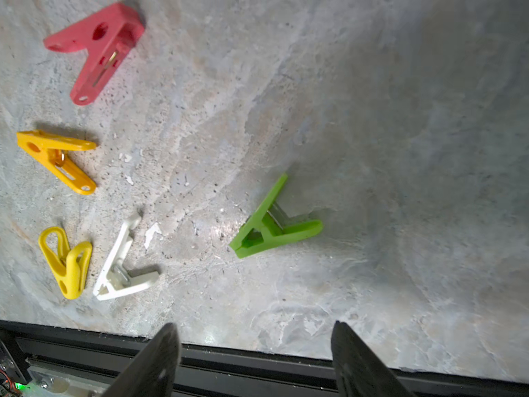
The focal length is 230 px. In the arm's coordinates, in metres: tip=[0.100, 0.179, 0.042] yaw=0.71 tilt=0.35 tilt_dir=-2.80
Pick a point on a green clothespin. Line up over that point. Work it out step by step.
Green clothespin: pixel (261, 235)
Going straight down, the gripper lands at: (274, 276)
Error right in the image ≈ -0.005 m
Error up in the image ≈ 0.026 m
Image right, in the arm's axes = (cos(yaw), sin(yaw)) = (cos(0.71), sin(0.71)) = (0.758, 0.652)
Image up, in the arm's axes = (-sin(yaw), cos(yaw)) = (-0.652, 0.758)
Move = error right × image right + error up × image up = -0.005 × (0.758, 0.652) + 0.026 × (-0.652, 0.758) = (-0.021, 0.016) m
Target = tip + move = (0.100, 0.179) + (-0.021, 0.016) = (0.079, 0.195) m
Distance to move = √((-0.021)² + 0.016²) = 0.026 m
Lined up to begin with (within 0.02 m)? 0.026 ≥ 0.02, so no
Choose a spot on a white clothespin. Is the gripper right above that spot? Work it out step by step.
White clothespin: pixel (115, 284)
Going straight down, the gripper lands at: (274, 276)
Error right in the image ≈ -0.107 m
Error up in the image ≈ -0.024 m
Image right, in the arm's axes = (cos(yaw), sin(yaw)) = (cos(0.71), sin(0.71)) = (0.758, 0.652)
Image up, in the arm's axes = (-sin(yaw), cos(yaw)) = (-0.652, 0.758)
Move = error right × image right + error up × image up = -0.107 × (0.758, 0.652) + (-0.024) × (-0.652, 0.758) = (-0.065, -0.088) m
Target = tip + move = (0.100, 0.179) + (-0.065, -0.088) = (0.035, 0.091) m
Distance to move = √((-0.065)² + (-0.088)²) = 0.109 m
Lined up (within 0.02 m)? 0.109 ≥ 0.02, so no
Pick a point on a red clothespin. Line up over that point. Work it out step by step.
Red clothespin: pixel (108, 33)
Going straight down, the gripper lands at: (274, 276)
Error right in the image ≈ -0.080 m
Error up in the image ≈ 0.112 m
Image right, in the arm's axes = (cos(yaw), sin(yaw)) = (cos(0.71), sin(0.71)) = (0.758, 0.652)
Image up, in the arm's axes = (-sin(yaw), cos(yaw)) = (-0.652, 0.758)
Move = error right × image right + error up × image up = -0.080 × (0.758, 0.652) + 0.112 × (-0.652, 0.758) = (-0.134, 0.033) m
Target = tip + move = (0.100, 0.179) + (-0.134, 0.033) = (-0.034, 0.212) m
Distance to move = √((-0.134)² + 0.033²) = 0.138 m
Lined up to begin with (within 0.02 m)? 0.138 ≥ 0.02, so no
